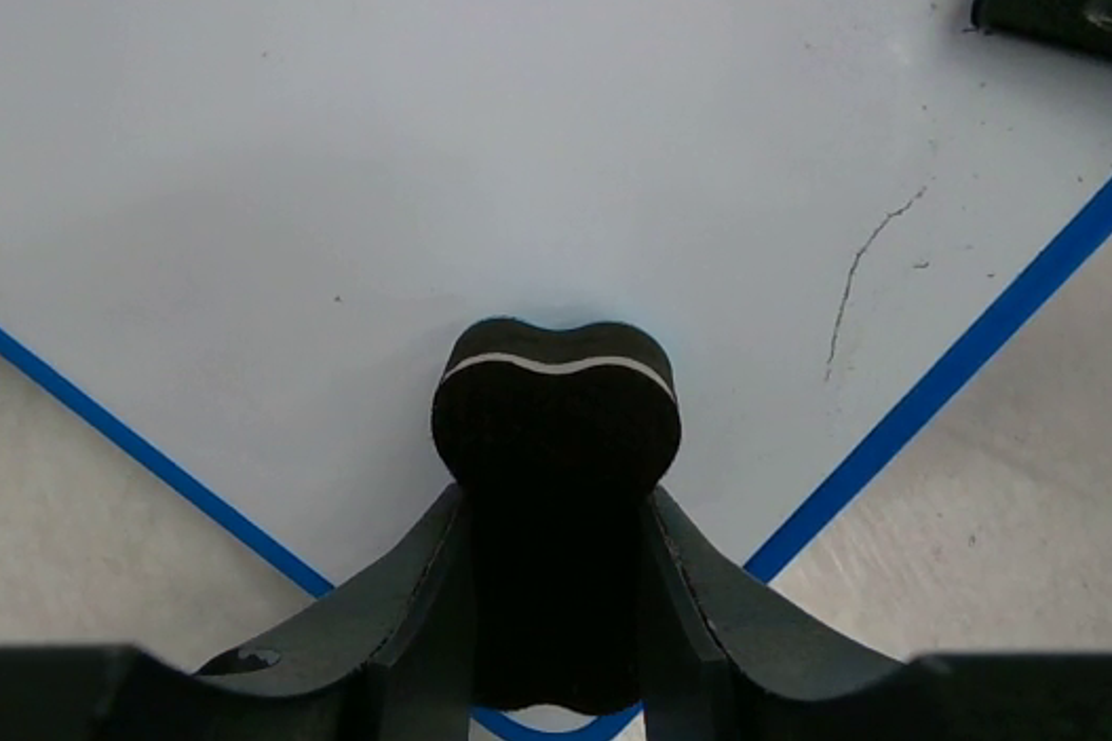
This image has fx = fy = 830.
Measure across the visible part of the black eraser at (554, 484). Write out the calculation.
Actual size ≈ 6.7 cm
Edge pixels: (549, 703), (558, 329)
Size in the image = sqrt((558 - 549)^2 + (703 - 329)^2) = 374 px
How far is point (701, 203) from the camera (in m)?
0.143
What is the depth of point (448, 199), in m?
0.151
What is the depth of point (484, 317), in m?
0.156
